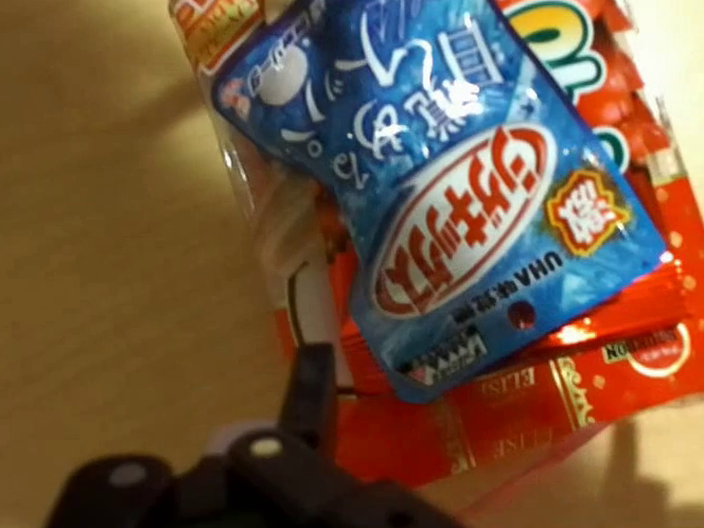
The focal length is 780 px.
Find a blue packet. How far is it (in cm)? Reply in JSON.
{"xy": [389, 90], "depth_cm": 21.5}
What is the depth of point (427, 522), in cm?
9.2
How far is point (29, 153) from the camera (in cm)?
27.8
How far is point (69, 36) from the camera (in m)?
0.278
